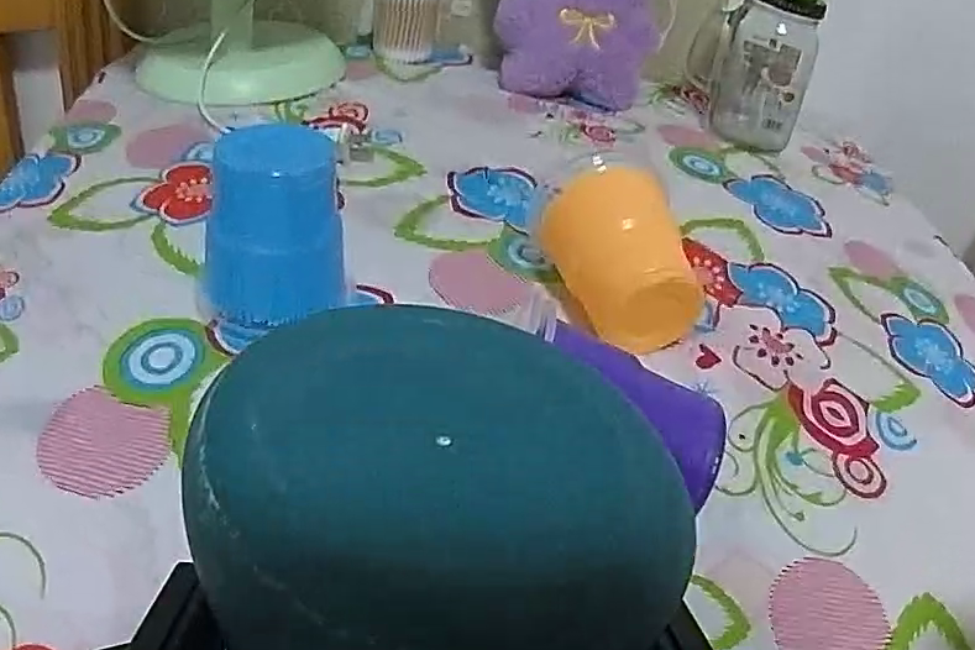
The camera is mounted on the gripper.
Question: Estimate depth: the blue cup at x=273, y=261. I need it in mm. Answer in JSON.
Answer: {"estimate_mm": 318}

Question: What's the biggest dimension of the orange cup at x=609, y=234 in mm? Answer in JSON.
Answer: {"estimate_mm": 94}

Question: between the purple cup at x=686, y=417 and the orange cup at x=609, y=234 which is further from camera
Answer in JSON.
Answer: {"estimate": "orange cup"}

